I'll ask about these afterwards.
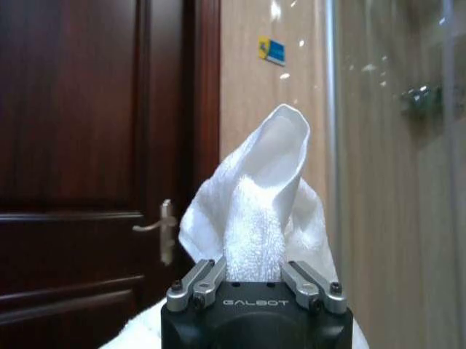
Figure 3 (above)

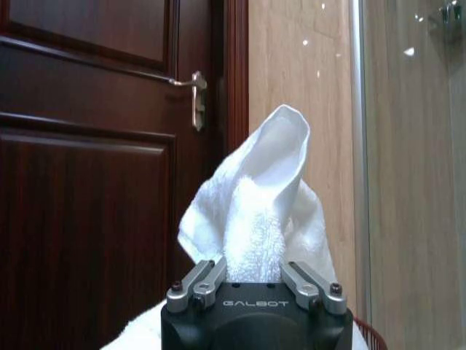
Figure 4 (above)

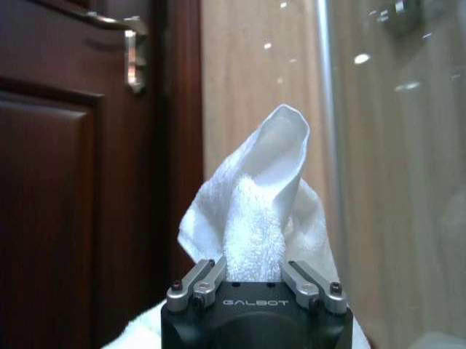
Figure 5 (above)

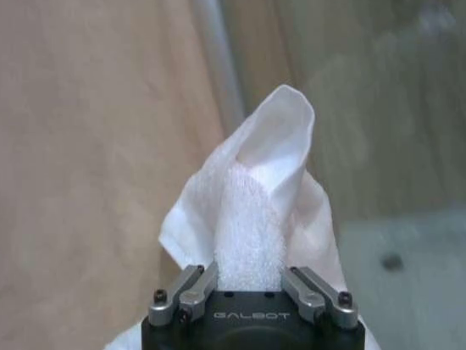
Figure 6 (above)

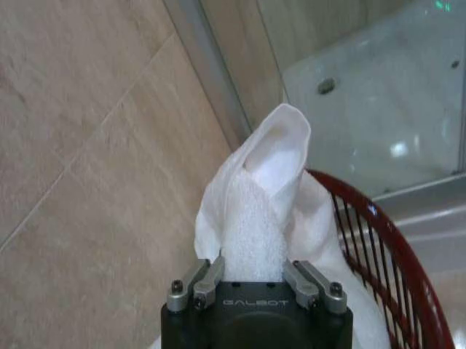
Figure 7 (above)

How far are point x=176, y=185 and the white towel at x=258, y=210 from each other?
13.9 cm.
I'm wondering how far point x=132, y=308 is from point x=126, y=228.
5.3 cm.
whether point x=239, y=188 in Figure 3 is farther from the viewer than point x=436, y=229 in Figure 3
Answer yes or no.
No.
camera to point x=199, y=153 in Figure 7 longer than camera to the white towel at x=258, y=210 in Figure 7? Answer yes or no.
Yes.
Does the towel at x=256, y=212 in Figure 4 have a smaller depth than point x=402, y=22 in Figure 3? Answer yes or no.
Yes.
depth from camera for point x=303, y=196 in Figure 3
24.0 cm.
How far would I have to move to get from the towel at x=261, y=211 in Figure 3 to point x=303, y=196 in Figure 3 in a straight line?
6.6 cm.
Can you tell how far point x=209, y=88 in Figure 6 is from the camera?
41.8 cm.
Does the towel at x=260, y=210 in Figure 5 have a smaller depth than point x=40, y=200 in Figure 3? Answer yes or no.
Yes.
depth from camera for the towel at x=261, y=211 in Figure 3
19.4 cm.
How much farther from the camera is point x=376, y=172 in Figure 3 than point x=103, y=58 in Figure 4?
50.7 cm.
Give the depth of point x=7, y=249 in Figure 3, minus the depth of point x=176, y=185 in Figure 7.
26.0 cm.
